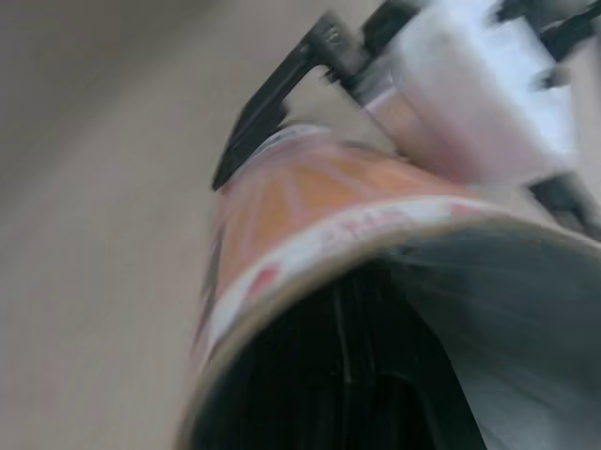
* **deeper object, the spot at pixel (x=546, y=137) vs the spot at pixel (x=46, y=226):** the spot at pixel (x=46, y=226)
* **further back: the spot at pixel (x=340, y=48) or the spot at pixel (x=514, y=14):** the spot at pixel (x=340, y=48)
* **depth of the spot at pixel (x=423, y=339):** 6.3 cm
* **the spot at pixel (x=527, y=51) depth estimate:** 7.9 cm
* **the spot at pixel (x=462, y=36) depth value:** 6.9 cm
* **the spot at pixel (x=527, y=51) / the spot at pixel (x=546, y=137) distance:** 2.2 cm
